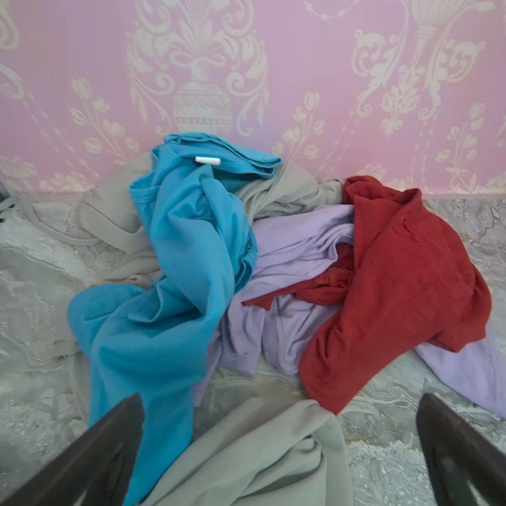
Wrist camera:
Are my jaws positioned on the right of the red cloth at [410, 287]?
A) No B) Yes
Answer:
A)
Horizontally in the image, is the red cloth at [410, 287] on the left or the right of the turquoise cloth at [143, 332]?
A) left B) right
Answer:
B)
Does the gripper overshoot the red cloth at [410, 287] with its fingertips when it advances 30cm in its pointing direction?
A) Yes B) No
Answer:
A)
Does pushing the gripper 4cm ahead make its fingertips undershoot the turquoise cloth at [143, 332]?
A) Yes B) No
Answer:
A)
